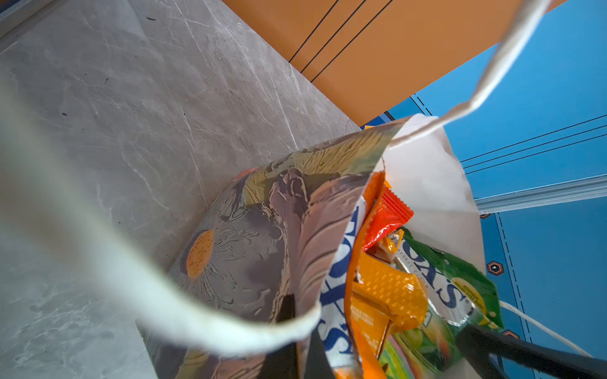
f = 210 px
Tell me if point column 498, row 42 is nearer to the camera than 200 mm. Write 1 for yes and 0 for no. 0
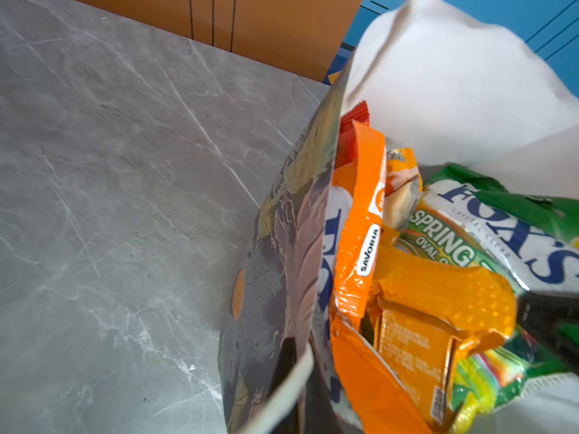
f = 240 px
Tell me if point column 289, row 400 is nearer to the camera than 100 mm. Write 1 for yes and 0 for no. 1
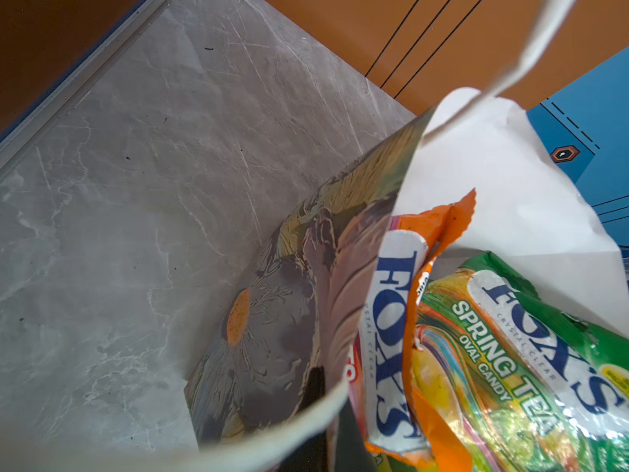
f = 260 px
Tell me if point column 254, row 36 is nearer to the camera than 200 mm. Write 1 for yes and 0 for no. 0
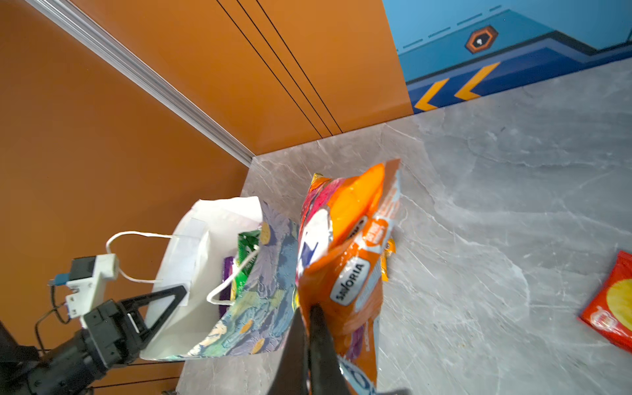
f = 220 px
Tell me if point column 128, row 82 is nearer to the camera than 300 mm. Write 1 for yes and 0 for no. 0
